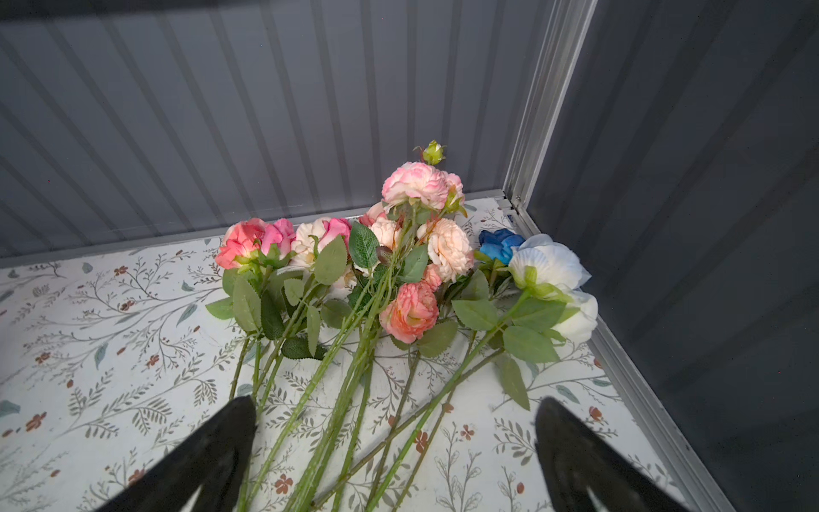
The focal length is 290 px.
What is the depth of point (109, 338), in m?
0.355
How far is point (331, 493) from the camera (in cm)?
24.3
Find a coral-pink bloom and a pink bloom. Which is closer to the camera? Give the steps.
Coral-pink bloom: pixel (245, 233), depth ≈ 39.7 cm
Pink bloom: pixel (408, 317), depth ≈ 30.7 cm
Comparison: 30.7 < 39.7
Closer to the camera: pink bloom
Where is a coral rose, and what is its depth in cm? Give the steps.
Position in the image: (450, 251)
Edges: (434, 222), (463, 274)
Apparent size = √((463 - 434)² + (274 - 222)²) = 60 px
Actual size ≈ 6.4 cm
Distance from the camera = focal length × actual size / apparent size = 290 × 6.4 / 60 = 30.9 cm
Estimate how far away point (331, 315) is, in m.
0.366
